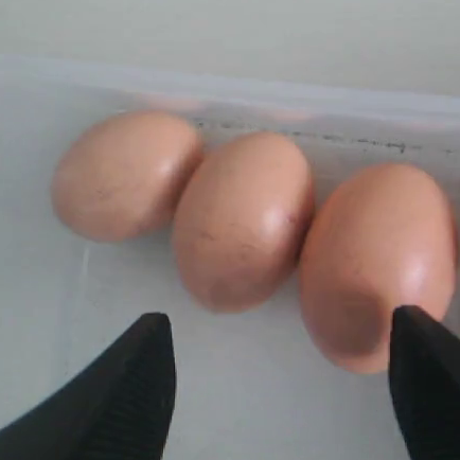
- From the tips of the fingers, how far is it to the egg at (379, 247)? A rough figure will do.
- 4 centimetres.
